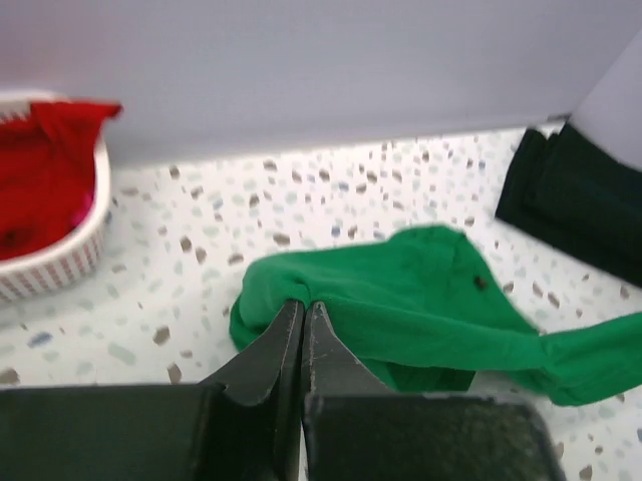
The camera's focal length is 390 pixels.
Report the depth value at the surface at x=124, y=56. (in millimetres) ~433 millimetres
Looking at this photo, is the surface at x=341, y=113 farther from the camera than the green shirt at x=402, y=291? yes
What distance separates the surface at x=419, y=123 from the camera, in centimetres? ~66 centimetres
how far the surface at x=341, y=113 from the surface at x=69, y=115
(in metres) ~0.35 metres
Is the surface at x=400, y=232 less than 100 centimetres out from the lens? yes
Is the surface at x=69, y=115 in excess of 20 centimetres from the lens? yes
